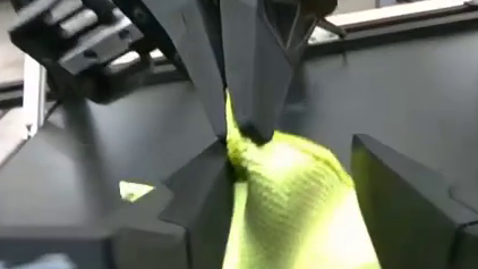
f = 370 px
gripper translation to the bunched green cloth at column 289, row 199 ... 0.2 cm to the left / 0.6 cm down / 1.5 cm back.
